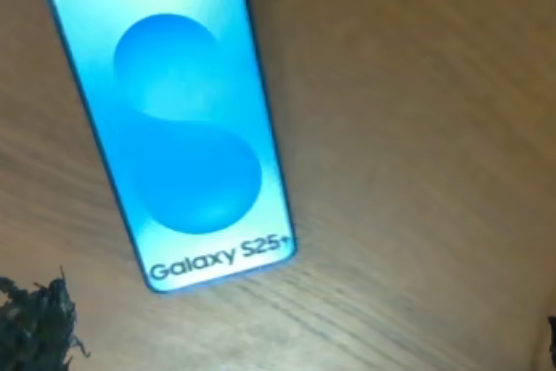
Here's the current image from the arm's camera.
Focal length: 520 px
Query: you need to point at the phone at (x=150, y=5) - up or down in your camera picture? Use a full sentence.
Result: As shown by the wrist cam, the gripper reaches the phone at (x=150, y=5) in aim by moving up.
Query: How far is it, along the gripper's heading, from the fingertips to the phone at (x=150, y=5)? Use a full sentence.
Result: The forward offset of the phone at (x=150, y=5) from the gripper's fingertips along the gripper's pointing direction is 14.2 cm.
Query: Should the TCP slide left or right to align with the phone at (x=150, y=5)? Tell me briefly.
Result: The phone at (x=150, y=5) lies to the gripper's left.
